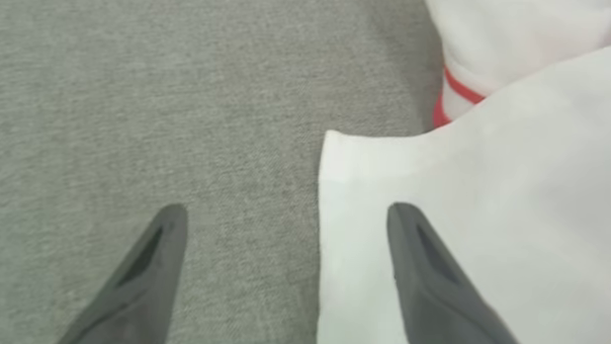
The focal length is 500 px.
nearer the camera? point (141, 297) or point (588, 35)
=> point (141, 297)
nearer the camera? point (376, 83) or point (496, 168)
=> point (496, 168)
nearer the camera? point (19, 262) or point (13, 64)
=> point (19, 262)
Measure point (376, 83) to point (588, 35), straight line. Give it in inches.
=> 2.9
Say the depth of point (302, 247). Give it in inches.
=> 6.1
